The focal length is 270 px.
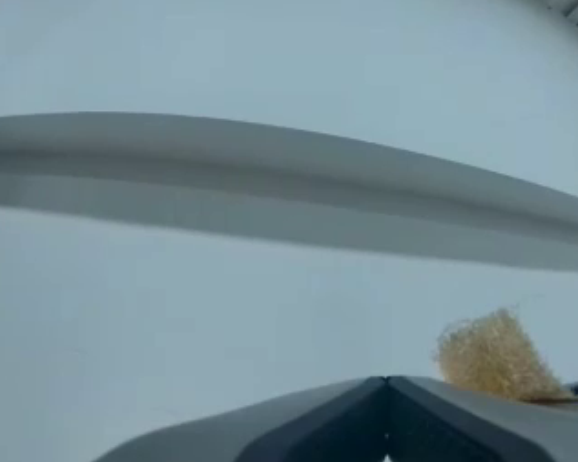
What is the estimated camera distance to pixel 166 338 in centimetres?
49.1

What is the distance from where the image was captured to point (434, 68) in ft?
1.618

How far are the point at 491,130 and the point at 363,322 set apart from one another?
0.469m

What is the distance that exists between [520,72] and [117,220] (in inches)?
41.21

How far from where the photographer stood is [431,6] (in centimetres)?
58.5

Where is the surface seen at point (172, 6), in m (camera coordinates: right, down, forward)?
(-0.312, -0.523, 0.566)

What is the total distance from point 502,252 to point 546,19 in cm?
114.7

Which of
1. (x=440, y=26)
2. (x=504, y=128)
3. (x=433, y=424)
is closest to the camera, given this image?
(x=433, y=424)

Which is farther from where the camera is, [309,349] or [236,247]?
[236,247]

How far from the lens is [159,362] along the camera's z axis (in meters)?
0.480

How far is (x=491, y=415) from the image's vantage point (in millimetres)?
49

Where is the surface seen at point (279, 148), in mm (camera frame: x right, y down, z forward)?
(-20, -148, 498)

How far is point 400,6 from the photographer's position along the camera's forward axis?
0.573 meters

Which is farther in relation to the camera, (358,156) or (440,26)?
(440,26)

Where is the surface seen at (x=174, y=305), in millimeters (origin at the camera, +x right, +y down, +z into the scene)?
(-214, 134, 507)

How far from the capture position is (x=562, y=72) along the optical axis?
530 mm

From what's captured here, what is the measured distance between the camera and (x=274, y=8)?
21.78 inches

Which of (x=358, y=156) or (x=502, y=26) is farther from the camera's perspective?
(x=502, y=26)

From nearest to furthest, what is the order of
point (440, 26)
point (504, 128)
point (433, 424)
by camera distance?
point (433, 424)
point (504, 128)
point (440, 26)

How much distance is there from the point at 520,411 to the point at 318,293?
0.459m

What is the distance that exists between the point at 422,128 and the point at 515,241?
14.29 inches

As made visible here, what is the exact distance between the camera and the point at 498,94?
18.71 inches

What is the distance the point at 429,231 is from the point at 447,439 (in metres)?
0.531
